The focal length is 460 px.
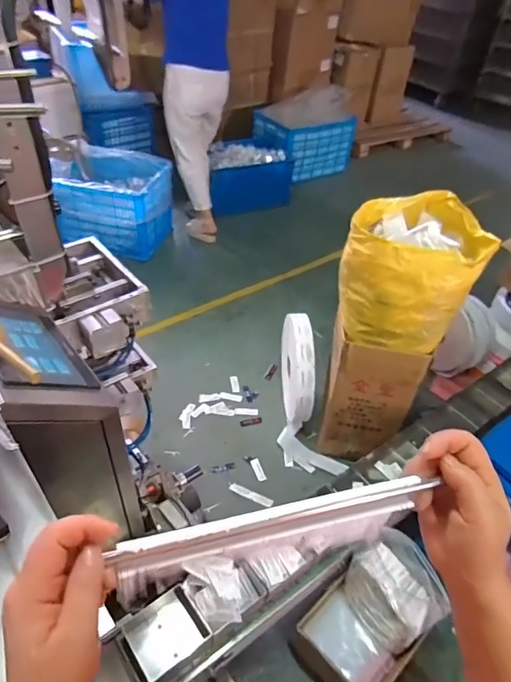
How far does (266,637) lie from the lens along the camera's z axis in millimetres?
1237

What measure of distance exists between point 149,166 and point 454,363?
194.7cm

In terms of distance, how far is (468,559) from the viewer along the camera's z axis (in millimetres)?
337

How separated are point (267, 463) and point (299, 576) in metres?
0.586

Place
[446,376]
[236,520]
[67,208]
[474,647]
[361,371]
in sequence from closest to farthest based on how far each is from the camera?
[236,520]
[474,647]
[361,371]
[446,376]
[67,208]

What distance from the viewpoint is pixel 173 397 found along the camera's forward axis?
183.4 cm

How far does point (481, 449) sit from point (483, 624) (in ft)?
0.429

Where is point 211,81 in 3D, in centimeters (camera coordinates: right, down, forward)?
(-20.5, -116.8, 219.1)

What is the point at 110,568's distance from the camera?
0.280 metres

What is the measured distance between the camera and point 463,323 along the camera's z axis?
1.944m

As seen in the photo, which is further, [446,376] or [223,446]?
[446,376]

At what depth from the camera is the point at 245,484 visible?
159.9 cm

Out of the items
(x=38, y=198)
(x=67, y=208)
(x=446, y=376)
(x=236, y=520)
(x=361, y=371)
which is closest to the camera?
(x=236, y=520)

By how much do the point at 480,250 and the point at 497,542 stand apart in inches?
45.76

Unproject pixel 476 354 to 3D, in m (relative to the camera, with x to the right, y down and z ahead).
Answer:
(0.935, 0.066, 1.986)

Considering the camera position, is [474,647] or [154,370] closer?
[474,647]

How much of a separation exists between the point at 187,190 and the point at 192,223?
20.4 centimetres

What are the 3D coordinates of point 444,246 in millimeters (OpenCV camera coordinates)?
(527, -258, 1339)

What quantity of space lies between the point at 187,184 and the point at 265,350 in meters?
1.158

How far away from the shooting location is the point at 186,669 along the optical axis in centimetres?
93.5

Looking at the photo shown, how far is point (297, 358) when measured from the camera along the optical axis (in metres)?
1.569

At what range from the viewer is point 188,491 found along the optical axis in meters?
1.188

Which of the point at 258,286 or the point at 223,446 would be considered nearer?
the point at 223,446
